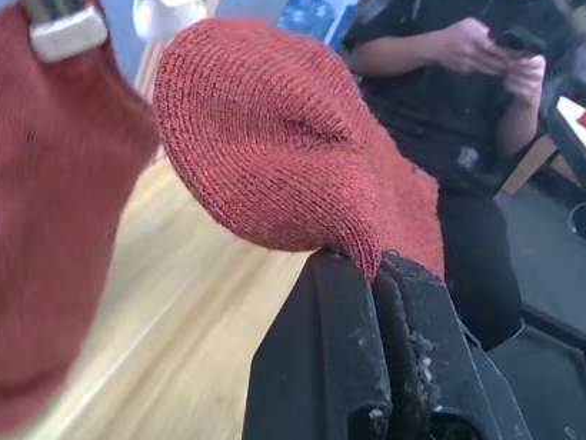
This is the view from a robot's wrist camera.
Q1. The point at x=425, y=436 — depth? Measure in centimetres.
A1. Looks like 6.0 cm.

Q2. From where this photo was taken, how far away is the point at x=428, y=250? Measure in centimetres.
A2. 11.7 cm.

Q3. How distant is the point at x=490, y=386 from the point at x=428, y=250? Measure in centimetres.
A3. Close to 5.2 cm.

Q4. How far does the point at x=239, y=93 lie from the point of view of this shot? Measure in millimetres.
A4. It's about 98 mm away.

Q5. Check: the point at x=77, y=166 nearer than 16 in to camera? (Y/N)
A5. Y.

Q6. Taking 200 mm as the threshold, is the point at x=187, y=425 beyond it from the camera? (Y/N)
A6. Y.

